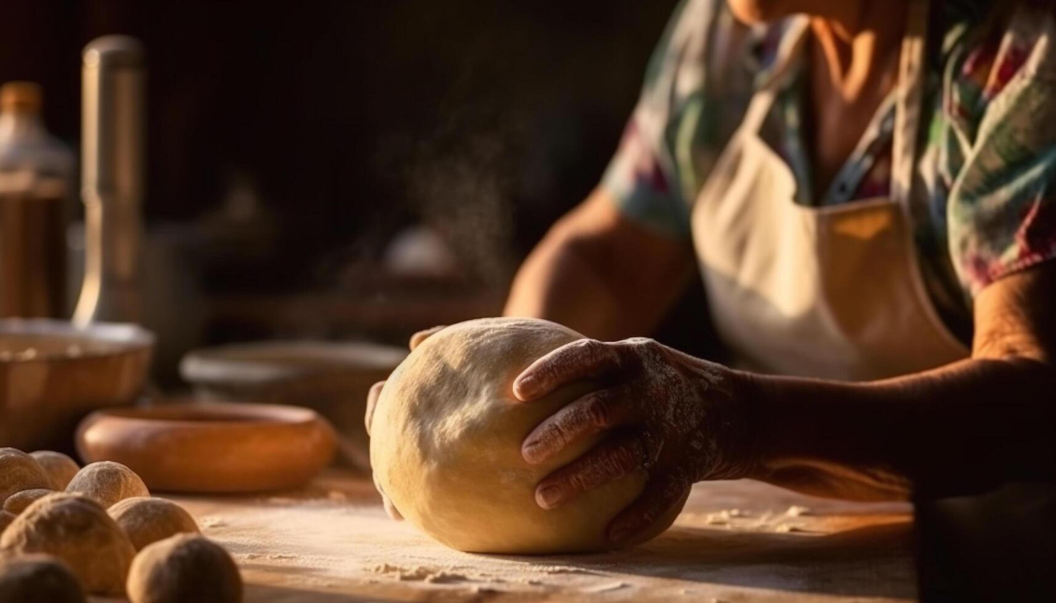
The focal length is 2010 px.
distance camera to the wooden bowl near [210, 445] (m) ... 1.7
the wooden bowl near [210, 445] longest visible dimension (m) ... 0.2
